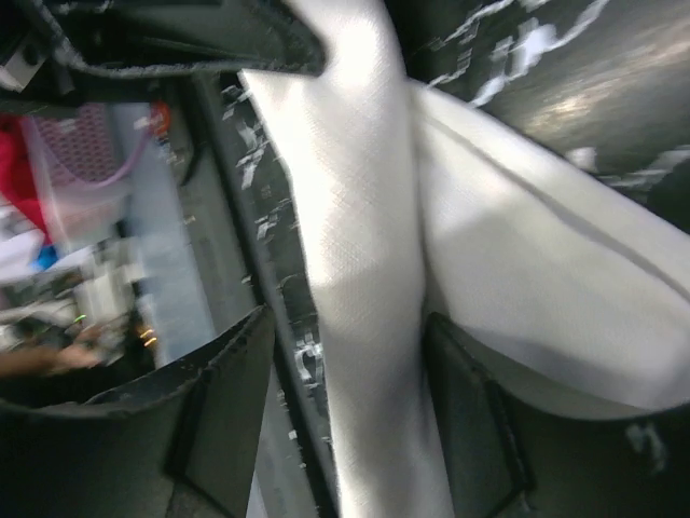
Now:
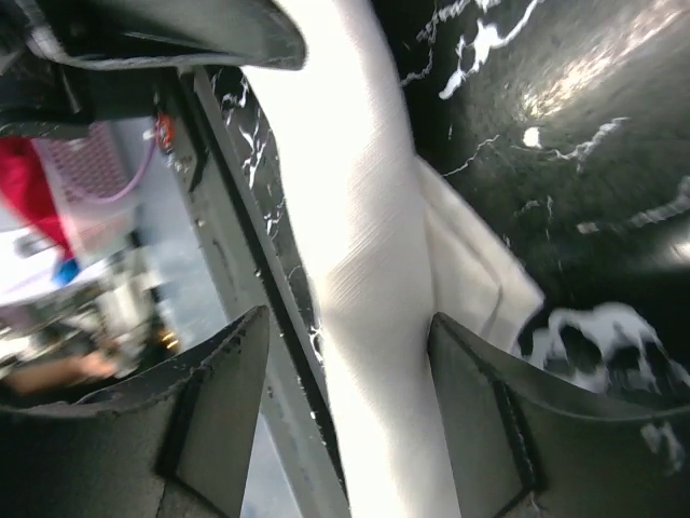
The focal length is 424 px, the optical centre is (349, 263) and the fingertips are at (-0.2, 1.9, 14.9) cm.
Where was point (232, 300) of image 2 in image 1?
[217, 302]
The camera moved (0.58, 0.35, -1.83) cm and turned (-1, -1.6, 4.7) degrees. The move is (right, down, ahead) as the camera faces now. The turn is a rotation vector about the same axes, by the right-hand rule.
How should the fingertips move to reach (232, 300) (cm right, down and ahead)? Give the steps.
In image 1: (217, 302)
Lens distortion: small
Without the rotation = (217, 302) rotated by (1, 1.6, -4.7) degrees = (233, 304)
Parallax in y = 304 − 300 = 4 px, too small to triangulate
Depth ≈ 38.7 cm
Right of the camera = (x − centre x) × depth ÷ focal length = (232 − 349) × 38.7 ÷ 424 = -10.7 cm
Down from the camera = (y − centre y) × depth ÷ focal length = (300 − 263) × 38.7 ÷ 424 = 3.4 cm
Offset = (right, down, depth) − fingertips = (-10.7, 3.4, 38.7) − (-0.2, 1.9, 14.9) = (-10.5, 1.5, 23.8) cm
Between the fingers? no
